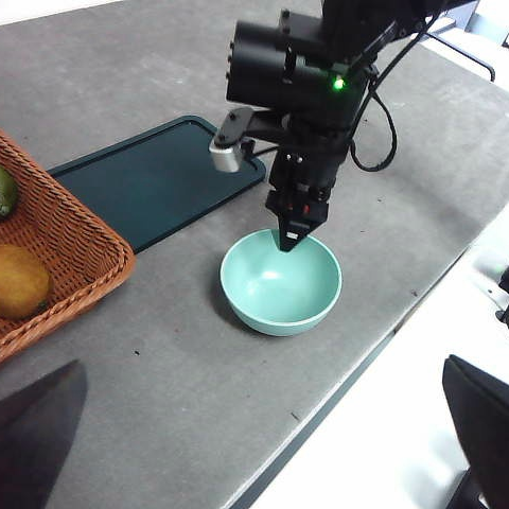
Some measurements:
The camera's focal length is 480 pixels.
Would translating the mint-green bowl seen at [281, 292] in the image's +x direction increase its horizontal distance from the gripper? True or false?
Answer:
True
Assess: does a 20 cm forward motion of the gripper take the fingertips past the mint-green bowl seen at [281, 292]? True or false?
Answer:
False
